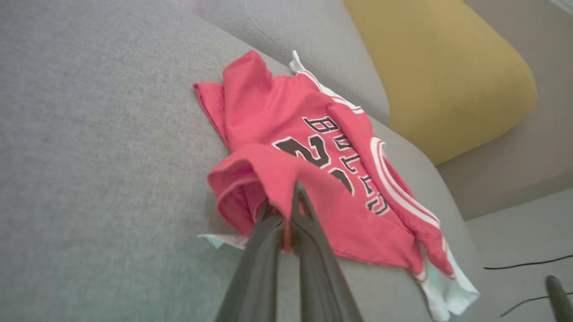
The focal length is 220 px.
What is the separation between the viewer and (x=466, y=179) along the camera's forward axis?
0.782 m

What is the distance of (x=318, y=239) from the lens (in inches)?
2.96

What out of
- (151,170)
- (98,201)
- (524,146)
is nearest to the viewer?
(98,201)

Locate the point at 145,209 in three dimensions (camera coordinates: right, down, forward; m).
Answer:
(-0.082, 0.022, 0.126)

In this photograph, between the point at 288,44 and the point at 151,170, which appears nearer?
the point at 151,170

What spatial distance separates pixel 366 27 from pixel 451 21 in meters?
0.372

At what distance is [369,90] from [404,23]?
0.430 m

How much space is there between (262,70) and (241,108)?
0.161 feet

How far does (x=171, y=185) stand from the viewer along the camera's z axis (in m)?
0.140

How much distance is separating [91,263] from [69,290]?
13mm

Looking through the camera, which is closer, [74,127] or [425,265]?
[74,127]

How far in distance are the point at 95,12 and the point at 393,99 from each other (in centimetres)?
79.2

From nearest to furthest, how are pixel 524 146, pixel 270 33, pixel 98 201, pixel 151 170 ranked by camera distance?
pixel 98 201 → pixel 151 170 → pixel 270 33 → pixel 524 146

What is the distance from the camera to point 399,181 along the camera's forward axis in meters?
0.295

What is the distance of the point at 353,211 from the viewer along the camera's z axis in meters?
0.215

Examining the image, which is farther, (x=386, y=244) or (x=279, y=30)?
(x=279, y=30)

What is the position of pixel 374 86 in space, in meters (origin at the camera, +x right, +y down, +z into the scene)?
(0.263, -0.259, 0.656)

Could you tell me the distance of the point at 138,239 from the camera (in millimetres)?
118

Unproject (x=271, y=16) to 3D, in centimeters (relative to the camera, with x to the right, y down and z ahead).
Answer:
(-3.4, -32.5, 45.0)

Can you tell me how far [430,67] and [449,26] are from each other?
0.482ft

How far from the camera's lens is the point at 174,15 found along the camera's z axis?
22.5 centimetres

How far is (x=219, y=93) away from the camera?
19.1 centimetres

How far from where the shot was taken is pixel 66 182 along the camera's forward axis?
4.29 inches
